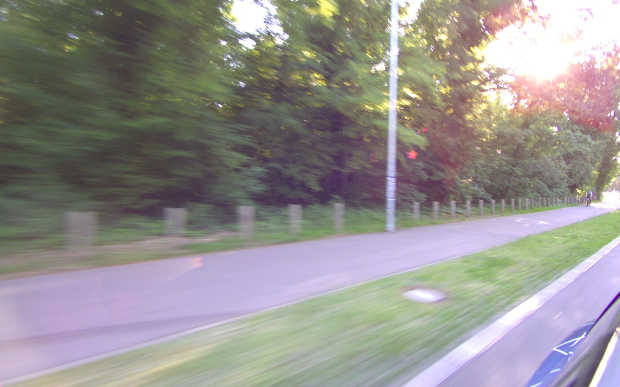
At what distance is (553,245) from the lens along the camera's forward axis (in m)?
8.63

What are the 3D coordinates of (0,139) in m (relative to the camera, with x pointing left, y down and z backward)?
(7.99, -1.28, -8.39)

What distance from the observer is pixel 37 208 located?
277 inches

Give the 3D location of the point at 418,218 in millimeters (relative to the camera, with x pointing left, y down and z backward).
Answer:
(-4870, 1195, -13898)

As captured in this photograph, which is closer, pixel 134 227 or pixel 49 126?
pixel 134 227

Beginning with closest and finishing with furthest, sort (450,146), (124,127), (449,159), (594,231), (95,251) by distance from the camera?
1. (95,251)
2. (124,127)
3. (594,231)
4. (450,146)
5. (449,159)

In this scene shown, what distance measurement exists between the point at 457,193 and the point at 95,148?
19082mm

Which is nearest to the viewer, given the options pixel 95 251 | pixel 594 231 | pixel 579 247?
pixel 95 251

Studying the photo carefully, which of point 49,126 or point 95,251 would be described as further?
point 49,126

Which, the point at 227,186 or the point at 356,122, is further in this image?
the point at 356,122

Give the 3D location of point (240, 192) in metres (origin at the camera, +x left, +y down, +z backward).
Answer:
(2.19, 0.09, -10.71)

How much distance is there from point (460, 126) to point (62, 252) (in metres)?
18.4

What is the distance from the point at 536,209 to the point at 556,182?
14199 mm

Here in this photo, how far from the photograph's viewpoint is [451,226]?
1209 centimetres

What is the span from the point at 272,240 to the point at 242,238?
722 millimetres

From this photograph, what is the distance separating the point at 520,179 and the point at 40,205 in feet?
94.8

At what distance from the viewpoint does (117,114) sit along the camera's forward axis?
25.2ft

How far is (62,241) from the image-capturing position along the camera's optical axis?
626cm

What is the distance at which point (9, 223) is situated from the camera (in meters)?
6.42

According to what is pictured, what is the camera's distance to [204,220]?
28.8ft

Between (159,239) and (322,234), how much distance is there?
4217 mm

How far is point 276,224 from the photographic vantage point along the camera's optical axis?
35.2 ft

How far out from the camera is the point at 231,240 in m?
7.50
